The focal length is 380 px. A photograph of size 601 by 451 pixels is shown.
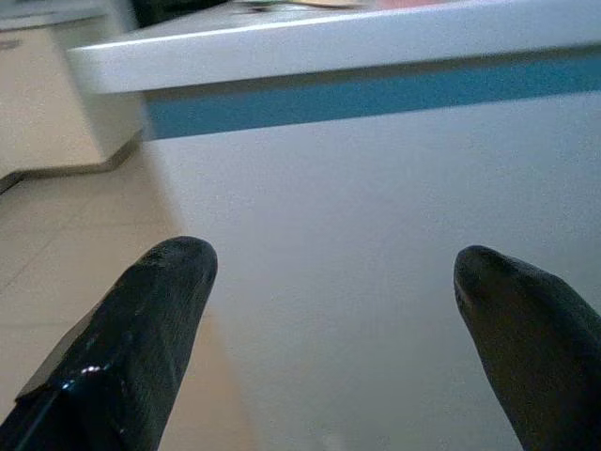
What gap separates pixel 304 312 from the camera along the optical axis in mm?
448

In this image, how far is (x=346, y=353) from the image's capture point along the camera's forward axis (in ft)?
1.601

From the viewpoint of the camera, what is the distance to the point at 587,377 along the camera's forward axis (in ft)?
0.197

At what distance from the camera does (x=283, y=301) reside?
438mm

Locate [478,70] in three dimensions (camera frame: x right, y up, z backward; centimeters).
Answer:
(13.1, 11.7, -28.5)

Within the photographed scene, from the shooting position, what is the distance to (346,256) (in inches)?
15.68

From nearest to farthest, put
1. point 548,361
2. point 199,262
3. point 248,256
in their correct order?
1. point 548,361
2. point 199,262
3. point 248,256

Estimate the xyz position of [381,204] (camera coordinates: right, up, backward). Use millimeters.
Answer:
(73, 20, -360)

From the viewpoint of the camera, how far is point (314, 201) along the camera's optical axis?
0.359 metres

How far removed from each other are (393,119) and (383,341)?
28.3cm

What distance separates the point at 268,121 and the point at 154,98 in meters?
0.092

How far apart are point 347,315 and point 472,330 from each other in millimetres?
363

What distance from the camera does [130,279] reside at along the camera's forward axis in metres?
0.073

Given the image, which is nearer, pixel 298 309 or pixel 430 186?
pixel 430 186

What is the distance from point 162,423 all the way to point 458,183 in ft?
1.077

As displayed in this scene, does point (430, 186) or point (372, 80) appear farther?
point (430, 186)

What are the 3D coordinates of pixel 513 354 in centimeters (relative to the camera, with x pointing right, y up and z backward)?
(4.3, -2.6, -7.7)

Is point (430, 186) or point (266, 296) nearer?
point (430, 186)

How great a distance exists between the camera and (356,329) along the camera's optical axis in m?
0.462

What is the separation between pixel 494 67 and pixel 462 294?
250 millimetres

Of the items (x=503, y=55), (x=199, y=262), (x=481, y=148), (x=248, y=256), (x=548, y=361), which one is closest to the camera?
(x=548, y=361)

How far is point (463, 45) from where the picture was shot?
265 mm

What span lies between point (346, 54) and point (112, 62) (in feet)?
0.558
